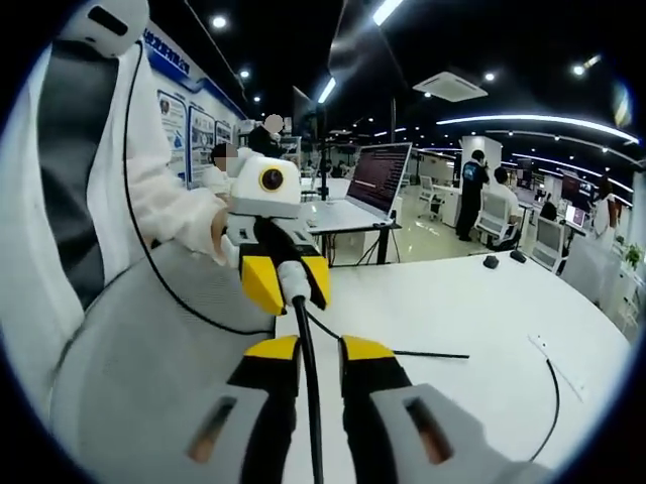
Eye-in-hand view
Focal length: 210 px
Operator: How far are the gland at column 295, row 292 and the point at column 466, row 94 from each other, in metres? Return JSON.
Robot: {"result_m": 3.740}
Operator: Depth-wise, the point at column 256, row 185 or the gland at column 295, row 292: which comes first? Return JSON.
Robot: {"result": "gland at column 295, row 292"}
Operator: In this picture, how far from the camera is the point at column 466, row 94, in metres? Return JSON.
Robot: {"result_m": 2.064}
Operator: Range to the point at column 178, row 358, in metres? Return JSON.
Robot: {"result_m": 0.177}
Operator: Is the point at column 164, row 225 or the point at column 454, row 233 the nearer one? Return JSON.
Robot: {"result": "point at column 164, row 225"}
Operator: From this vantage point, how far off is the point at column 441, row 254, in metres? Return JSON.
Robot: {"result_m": 2.529}
